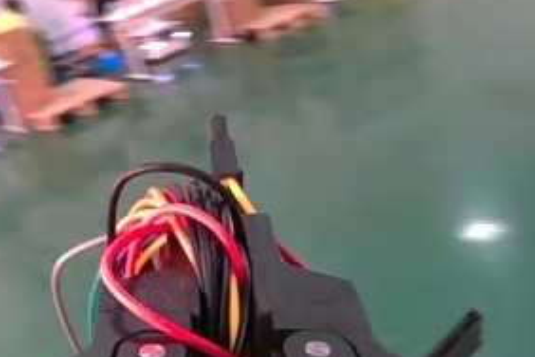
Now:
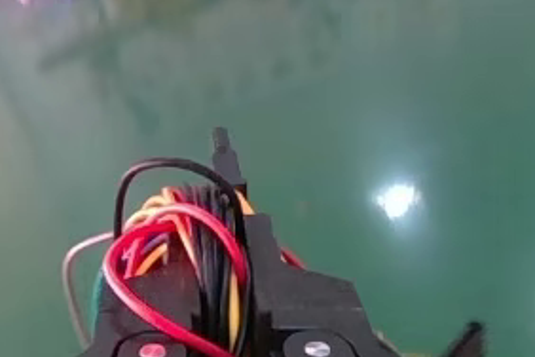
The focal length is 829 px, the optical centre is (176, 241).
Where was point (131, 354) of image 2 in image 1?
on the gripper
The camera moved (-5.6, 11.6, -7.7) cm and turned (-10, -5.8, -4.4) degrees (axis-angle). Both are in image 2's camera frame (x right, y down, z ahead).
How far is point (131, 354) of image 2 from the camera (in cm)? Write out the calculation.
Same point in image 1: it moves with the camera, so can't triangulate
Depth ≈ 12.5 cm
